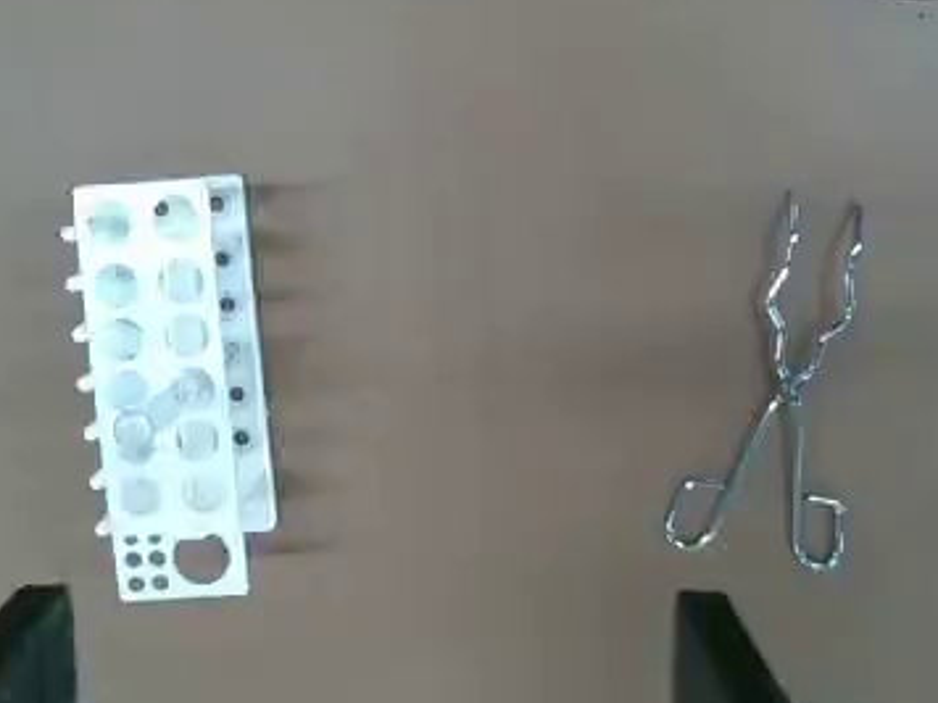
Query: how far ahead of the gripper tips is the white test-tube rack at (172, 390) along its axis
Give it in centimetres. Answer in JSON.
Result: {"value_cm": 36.9}
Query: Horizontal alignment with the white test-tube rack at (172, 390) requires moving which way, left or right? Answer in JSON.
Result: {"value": "left"}
